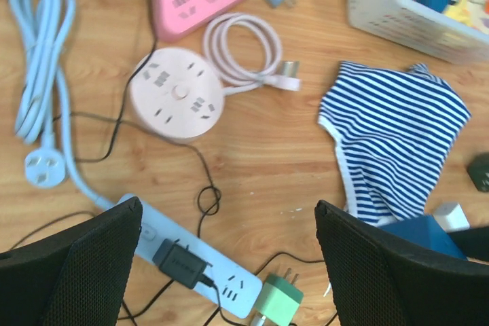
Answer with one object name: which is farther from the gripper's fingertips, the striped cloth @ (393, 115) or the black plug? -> striped cloth
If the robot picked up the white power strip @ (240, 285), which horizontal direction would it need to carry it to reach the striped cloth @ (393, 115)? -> right
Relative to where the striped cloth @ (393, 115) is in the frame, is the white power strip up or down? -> down
